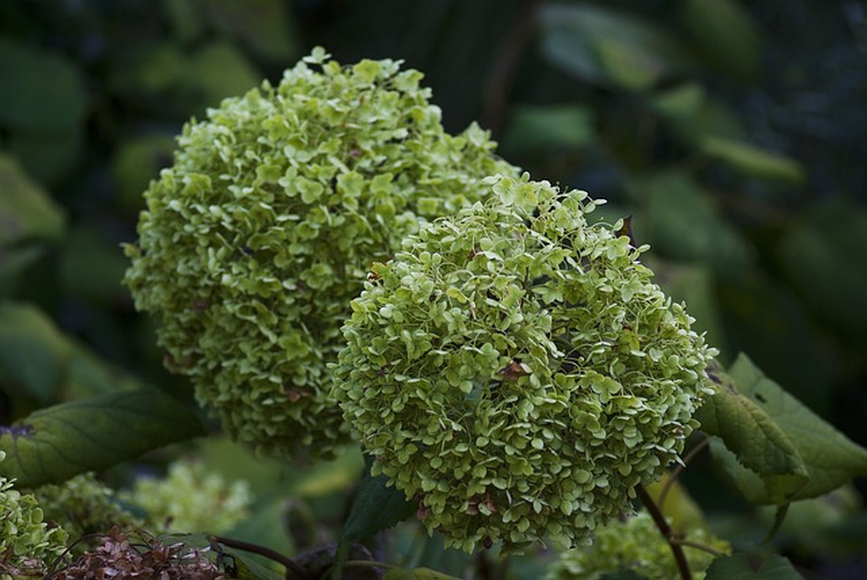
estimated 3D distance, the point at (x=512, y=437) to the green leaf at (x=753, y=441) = 11.8 cm
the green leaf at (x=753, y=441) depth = 78.8 cm
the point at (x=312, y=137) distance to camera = 83.9 cm
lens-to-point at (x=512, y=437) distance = 73.1 cm
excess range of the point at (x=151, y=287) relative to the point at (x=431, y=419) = 12.3 cm
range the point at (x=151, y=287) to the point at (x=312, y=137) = 10.1 cm
